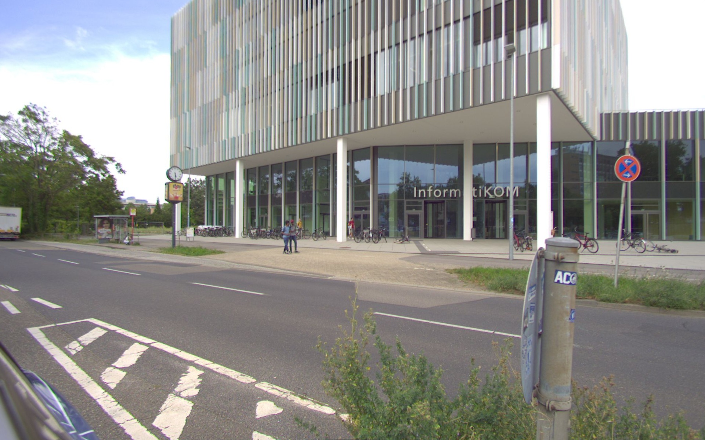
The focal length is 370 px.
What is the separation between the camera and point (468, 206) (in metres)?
29.1

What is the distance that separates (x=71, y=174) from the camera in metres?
47.1

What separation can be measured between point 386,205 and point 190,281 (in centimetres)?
2242

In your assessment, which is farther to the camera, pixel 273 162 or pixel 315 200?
pixel 273 162

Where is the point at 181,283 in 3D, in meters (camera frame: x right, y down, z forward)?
(-4.62, 1.76, 10.25)

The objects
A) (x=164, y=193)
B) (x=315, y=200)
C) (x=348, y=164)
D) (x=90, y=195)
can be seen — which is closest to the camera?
(x=164, y=193)

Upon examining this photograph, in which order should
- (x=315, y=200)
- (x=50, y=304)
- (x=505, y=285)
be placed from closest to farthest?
(x=50, y=304) → (x=505, y=285) → (x=315, y=200)

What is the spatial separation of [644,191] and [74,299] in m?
36.2

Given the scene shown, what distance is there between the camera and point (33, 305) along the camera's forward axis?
275 inches

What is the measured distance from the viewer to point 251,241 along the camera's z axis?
1361 inches

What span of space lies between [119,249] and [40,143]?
30.9 metres

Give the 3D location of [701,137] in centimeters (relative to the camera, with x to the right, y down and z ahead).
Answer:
(2726, -607, 2818)

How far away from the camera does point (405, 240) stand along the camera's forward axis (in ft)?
83.1

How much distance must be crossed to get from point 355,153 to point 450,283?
25.9 metres

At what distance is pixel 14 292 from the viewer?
28.1 feet

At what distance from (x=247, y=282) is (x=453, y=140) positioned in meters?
23.3

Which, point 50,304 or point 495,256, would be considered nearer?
point 50,304

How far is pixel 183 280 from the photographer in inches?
427

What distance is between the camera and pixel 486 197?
99.5 ft

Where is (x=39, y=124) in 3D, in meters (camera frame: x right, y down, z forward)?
(-39.76, -11.81, 47.37)

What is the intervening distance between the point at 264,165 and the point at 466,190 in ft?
74.0

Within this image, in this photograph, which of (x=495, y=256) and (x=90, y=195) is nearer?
(x=495, y=256)

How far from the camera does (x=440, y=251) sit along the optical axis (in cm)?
2002
